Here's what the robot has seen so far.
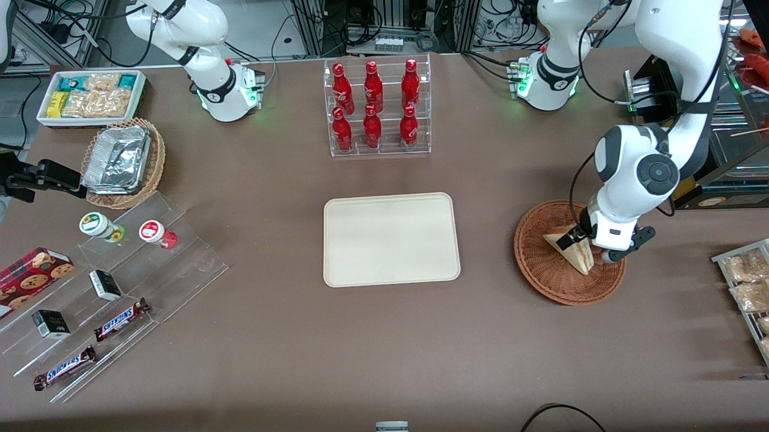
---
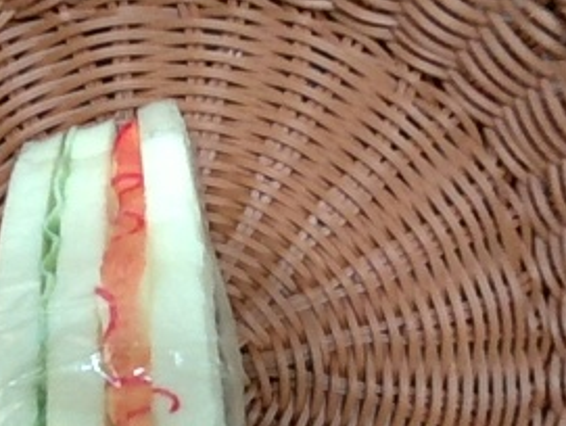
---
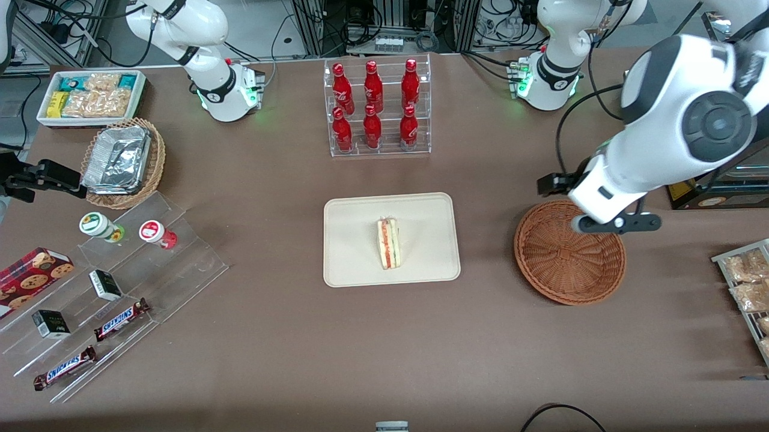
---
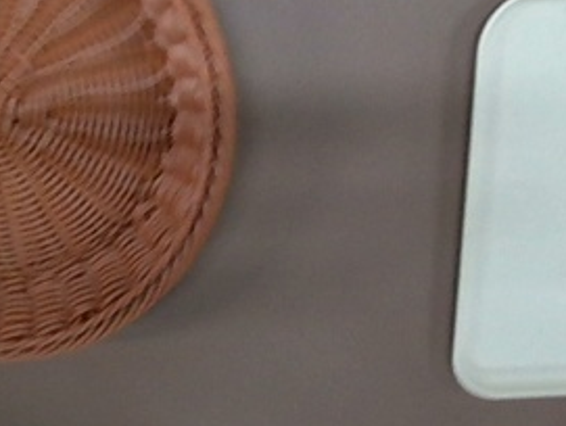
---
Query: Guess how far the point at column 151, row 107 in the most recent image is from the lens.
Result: 479 mm
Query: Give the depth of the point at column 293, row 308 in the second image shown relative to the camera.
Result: 237 mm
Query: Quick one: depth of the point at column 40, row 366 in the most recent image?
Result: 542 mm
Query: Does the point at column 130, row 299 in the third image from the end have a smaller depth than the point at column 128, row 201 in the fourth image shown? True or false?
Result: true
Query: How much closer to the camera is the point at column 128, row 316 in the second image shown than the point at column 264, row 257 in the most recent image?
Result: 364 mm
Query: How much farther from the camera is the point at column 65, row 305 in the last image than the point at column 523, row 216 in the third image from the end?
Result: 248 mm
